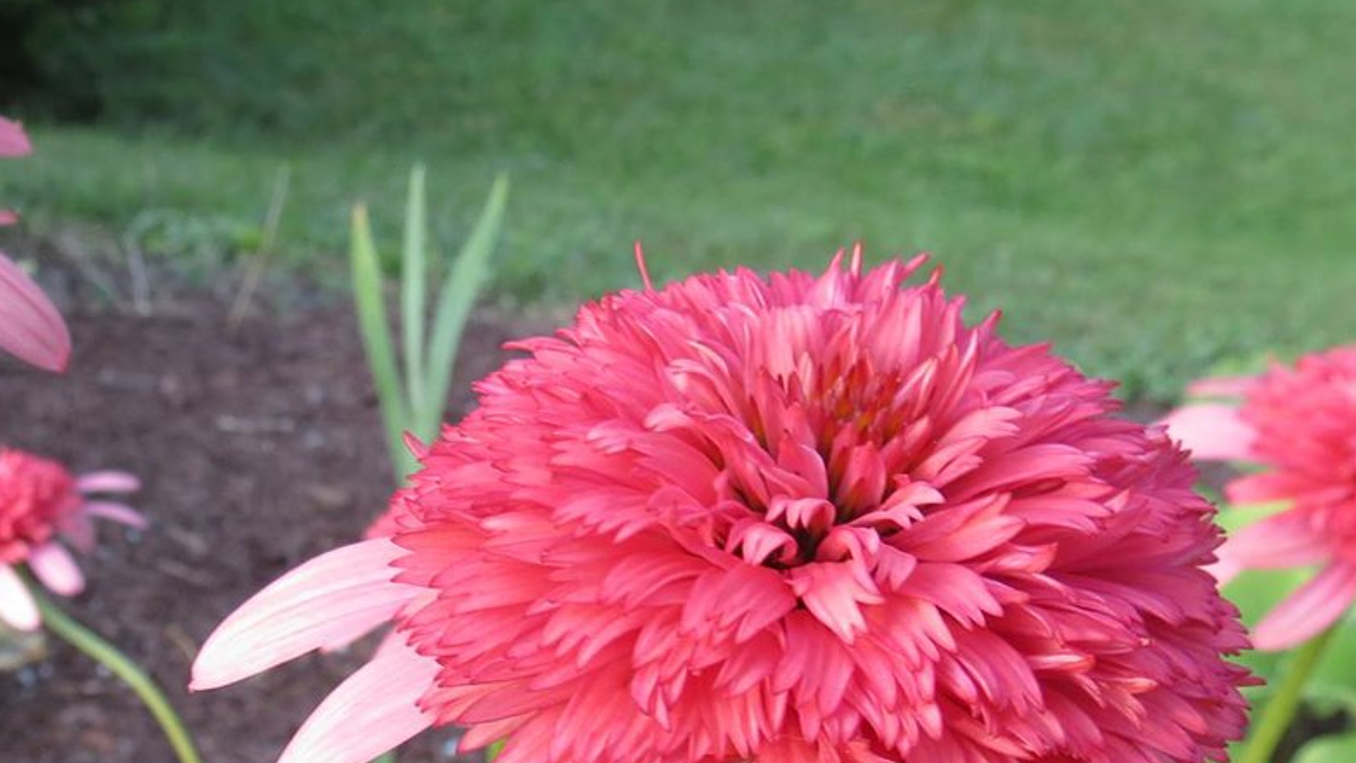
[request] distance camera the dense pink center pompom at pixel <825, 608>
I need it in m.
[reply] 0.192
